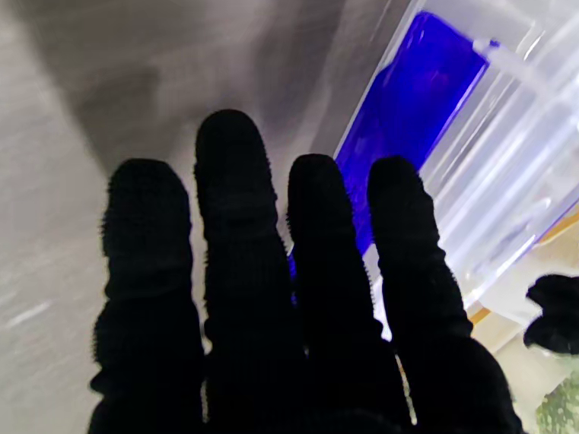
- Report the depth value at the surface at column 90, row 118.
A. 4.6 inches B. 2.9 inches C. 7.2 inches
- A.
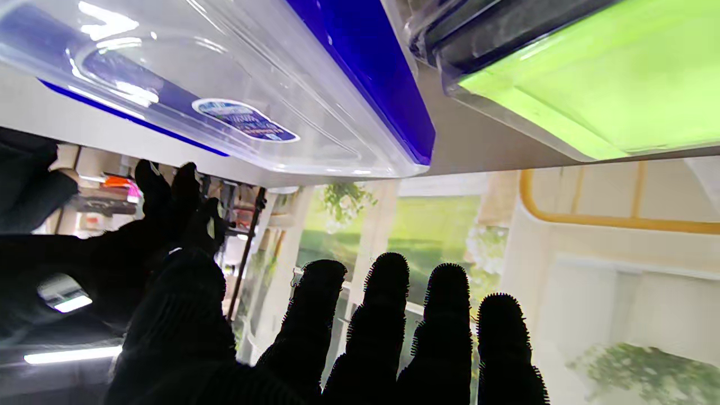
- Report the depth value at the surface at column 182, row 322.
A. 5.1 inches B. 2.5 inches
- B.
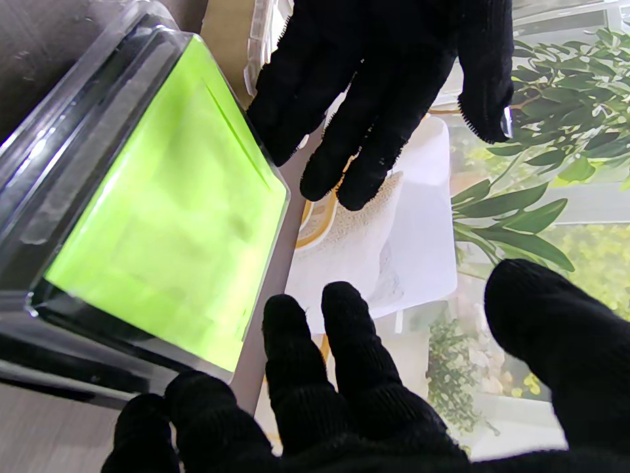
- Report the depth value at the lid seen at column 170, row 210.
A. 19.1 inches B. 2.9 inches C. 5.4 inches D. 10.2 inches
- C.
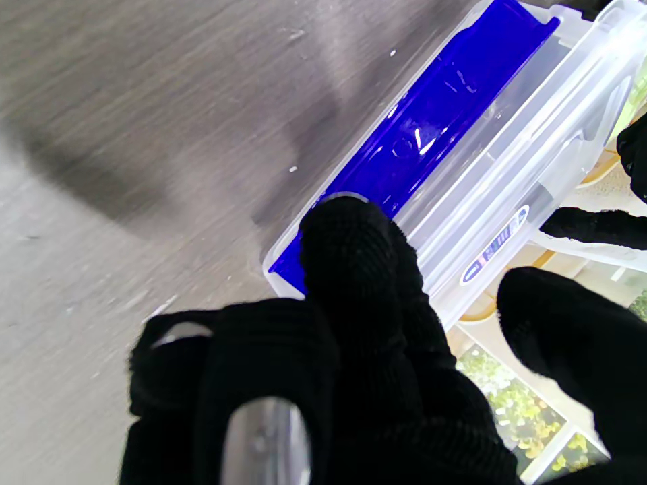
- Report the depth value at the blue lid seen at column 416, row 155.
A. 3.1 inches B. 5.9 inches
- B.
